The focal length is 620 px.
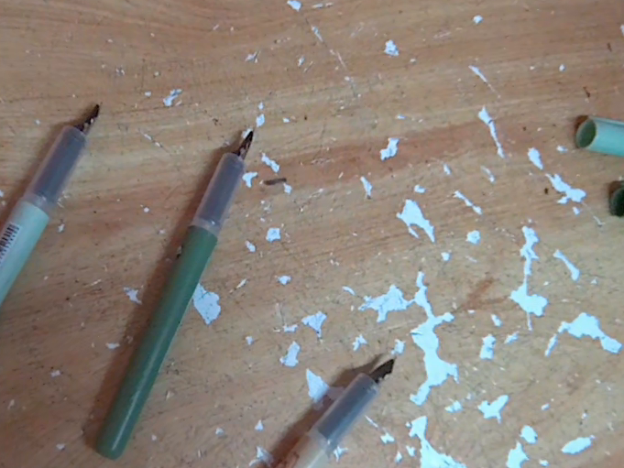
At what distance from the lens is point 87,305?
0.208 m

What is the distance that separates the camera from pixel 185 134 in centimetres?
23.8

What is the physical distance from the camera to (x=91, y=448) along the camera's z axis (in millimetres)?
196

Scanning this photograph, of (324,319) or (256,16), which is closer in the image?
(324,319)

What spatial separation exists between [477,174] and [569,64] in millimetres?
80

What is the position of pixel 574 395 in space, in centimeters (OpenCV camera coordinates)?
(10.8, 6.4, 27.0)

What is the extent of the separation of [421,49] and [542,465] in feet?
0.566

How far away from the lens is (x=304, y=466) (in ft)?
0.692

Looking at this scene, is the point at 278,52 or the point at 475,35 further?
the point at 475,35

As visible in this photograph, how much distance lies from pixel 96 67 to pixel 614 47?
0.825ft

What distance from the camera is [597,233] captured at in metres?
0.298

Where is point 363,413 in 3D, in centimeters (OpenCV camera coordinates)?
(1.8, 6.4, 23.5)

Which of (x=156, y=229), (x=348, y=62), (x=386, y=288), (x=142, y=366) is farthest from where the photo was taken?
(x=348, y=62)

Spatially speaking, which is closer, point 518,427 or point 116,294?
point 116,294

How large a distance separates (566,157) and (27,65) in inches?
9.31

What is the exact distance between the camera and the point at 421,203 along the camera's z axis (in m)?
0.268

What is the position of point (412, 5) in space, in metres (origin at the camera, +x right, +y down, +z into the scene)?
(0.043, -0.095, 0.294)

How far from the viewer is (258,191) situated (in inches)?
9.56

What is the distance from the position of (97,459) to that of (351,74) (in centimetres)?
17.7

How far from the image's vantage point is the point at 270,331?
0.755 ft

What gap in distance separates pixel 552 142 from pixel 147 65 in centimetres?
18.5

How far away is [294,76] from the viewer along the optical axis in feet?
0.861

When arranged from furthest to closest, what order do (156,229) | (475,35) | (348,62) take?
(475,35) > (348,62) > (156,229)
